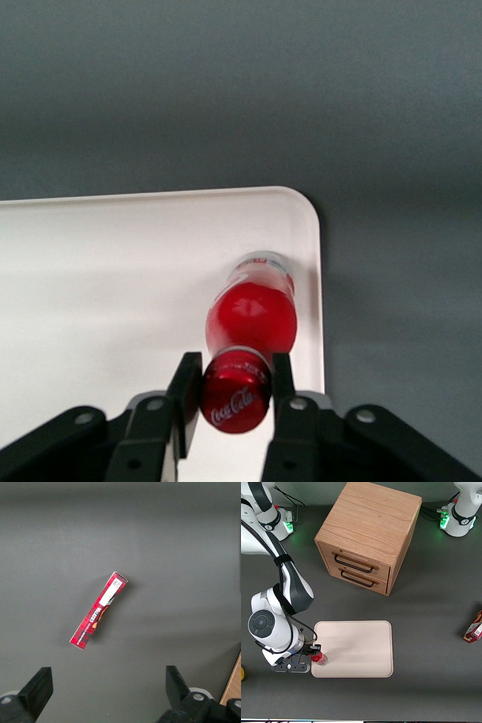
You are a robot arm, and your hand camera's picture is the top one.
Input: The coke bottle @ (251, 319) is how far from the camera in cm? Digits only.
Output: 18.5
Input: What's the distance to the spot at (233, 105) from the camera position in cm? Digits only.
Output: 32.2
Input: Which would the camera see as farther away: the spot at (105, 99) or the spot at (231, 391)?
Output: spot at (105, 99)
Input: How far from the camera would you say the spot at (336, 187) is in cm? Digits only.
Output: 31.6
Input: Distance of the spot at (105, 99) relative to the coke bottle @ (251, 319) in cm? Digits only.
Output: 24.9
